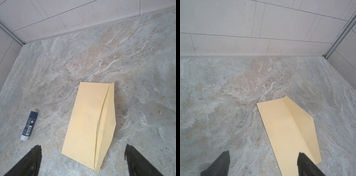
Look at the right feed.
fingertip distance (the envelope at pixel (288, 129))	0.259 m
